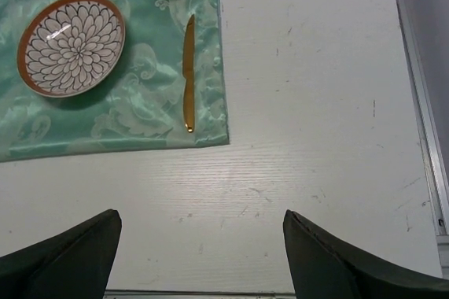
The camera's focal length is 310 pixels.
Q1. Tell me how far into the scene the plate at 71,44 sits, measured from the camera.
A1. around 0.56 meters

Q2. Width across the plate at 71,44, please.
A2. around 0.20 meters

